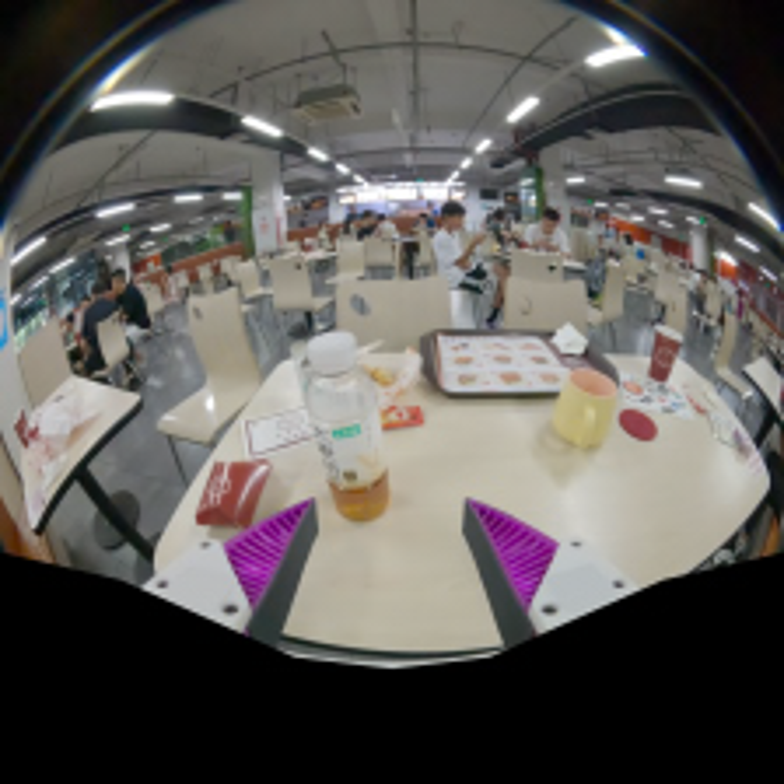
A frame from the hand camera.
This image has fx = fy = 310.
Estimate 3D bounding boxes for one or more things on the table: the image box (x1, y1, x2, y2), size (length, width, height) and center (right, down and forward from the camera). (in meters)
- red food box: [196, 458, 273, 528], [0.104, 0.068, 0.050], [-0.196, 0.132, 0.330] m

